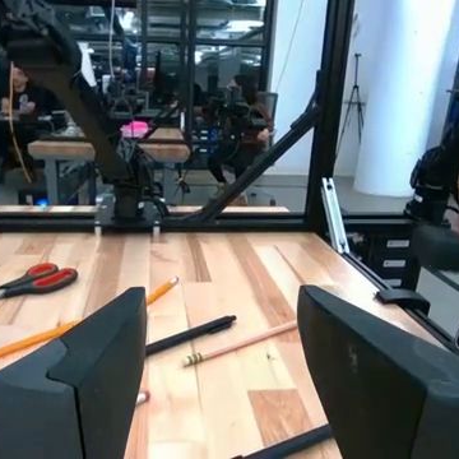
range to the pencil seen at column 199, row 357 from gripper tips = 325 mm.
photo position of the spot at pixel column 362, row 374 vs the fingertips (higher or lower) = Lower.
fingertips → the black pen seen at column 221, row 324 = 371 mm.
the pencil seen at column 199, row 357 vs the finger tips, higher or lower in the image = Lower.
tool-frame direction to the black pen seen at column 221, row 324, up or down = Down.
